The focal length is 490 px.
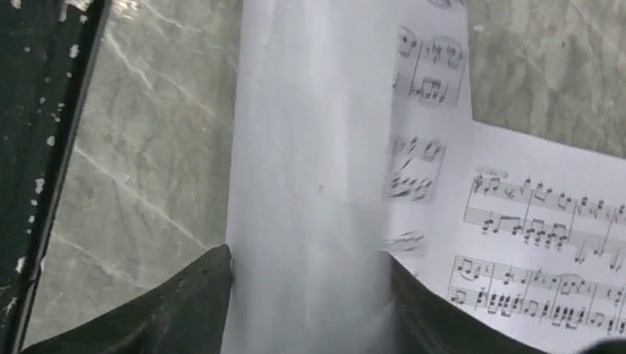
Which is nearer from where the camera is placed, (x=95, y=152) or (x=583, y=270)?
(x=95, y=152)

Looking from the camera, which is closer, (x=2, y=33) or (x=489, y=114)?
(x=2, y=33)

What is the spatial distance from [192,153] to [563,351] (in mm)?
216

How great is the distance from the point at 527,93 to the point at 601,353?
23.2 centimetres

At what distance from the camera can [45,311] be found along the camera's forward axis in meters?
0.226

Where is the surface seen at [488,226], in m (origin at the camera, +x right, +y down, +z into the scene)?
(0.088, 0.025, 0.246)

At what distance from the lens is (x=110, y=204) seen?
0.739 feet

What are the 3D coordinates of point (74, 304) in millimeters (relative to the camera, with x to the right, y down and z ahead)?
(-112, 60, 228)

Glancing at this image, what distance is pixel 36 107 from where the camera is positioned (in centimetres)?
21.7

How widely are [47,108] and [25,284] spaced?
81 mm

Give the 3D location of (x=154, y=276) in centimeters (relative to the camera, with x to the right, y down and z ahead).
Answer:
(-7.5, 4.7, 23.1)

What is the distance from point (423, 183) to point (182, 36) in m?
0.131

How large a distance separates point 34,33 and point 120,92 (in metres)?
0.043

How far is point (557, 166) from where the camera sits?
0.811 feet

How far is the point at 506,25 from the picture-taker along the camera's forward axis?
0.781 feet

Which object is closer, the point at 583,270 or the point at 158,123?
the point at 158,123

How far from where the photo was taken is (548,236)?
24.9 centimetres

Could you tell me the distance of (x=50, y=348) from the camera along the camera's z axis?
0.074m

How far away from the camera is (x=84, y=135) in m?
0.221

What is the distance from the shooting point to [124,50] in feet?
0.721

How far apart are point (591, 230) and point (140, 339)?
0.244 metres
